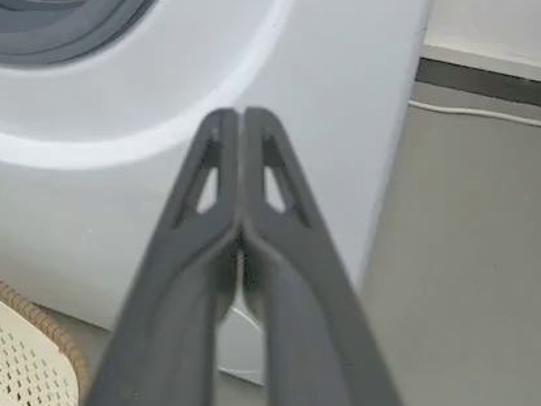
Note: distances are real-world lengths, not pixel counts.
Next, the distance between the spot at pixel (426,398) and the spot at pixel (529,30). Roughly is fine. around 20 in
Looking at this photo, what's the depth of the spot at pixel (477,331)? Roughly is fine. around 28 in
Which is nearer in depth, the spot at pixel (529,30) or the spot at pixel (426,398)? the spot at pixel (426,398)
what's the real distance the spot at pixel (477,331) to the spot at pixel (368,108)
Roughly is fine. around 17 in
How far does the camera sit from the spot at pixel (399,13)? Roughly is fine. around 12 in
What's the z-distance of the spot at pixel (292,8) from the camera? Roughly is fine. around 13 in
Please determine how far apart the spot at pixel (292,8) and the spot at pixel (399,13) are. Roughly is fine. around 2 in
